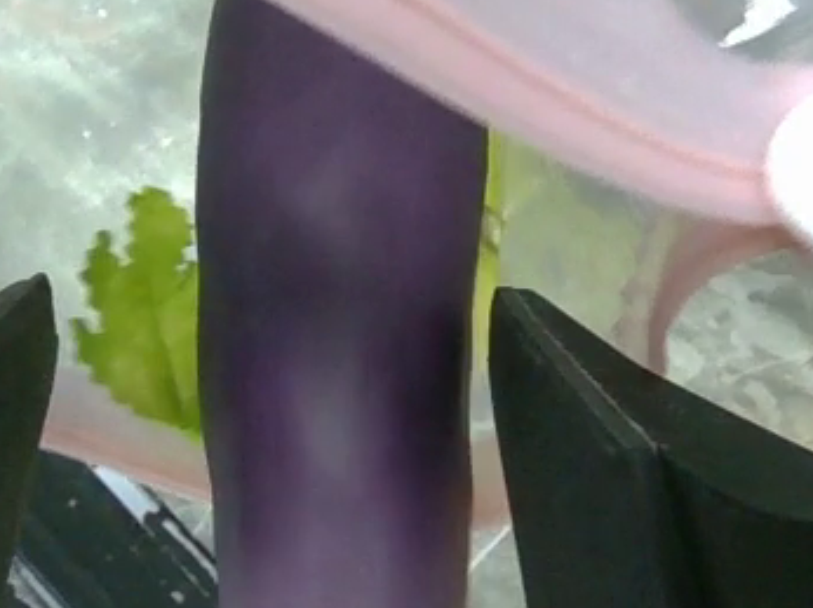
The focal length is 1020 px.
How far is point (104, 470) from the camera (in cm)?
39.2
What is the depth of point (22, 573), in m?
0.402
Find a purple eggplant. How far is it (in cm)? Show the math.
Location: (339, 158)
Edge pixels: (200, 363), (466, 363)
Apparent size = 466 - 200 = 266 px
True size ~ 3.9 cm
Depth = focal length * true size / apparent size = 1020 * 3.9 / 266 = 15.0 cm
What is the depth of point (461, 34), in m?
0.093
